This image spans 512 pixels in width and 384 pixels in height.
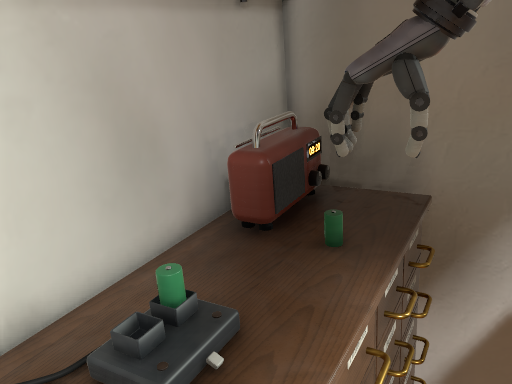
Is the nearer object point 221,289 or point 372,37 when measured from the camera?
point 221,289

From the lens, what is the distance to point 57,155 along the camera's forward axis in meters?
0.479

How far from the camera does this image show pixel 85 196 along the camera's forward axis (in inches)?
20.31

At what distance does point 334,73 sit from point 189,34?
33.7cm

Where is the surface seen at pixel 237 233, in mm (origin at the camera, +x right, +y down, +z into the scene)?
(-28, 64, 680)

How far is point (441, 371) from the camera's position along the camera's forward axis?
3.153ft

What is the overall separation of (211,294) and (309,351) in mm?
151

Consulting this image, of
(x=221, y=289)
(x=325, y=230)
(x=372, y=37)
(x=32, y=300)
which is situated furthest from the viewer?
(x=372, y=37)

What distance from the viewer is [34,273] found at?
0.469 m

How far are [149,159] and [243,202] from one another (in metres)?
0.154

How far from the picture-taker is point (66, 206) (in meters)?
0.495

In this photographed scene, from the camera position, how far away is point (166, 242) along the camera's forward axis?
25.54 inches

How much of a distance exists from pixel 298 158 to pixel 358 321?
32.4cm

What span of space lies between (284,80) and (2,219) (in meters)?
0.633

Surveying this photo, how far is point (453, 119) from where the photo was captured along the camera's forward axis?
790 mm

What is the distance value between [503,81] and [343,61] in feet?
0.915

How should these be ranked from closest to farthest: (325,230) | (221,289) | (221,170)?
(221,289) < (325,230) < (221,170)

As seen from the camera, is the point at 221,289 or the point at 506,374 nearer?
the point at 221,289

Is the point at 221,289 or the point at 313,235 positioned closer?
the point at 221,289

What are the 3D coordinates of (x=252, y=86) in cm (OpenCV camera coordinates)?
(-0.6, -19.4, 81.3)

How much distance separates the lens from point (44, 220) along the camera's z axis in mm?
473

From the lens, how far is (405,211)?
28.09 inches

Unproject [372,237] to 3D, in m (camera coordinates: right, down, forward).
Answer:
(0.166, 0.065, 0.632)
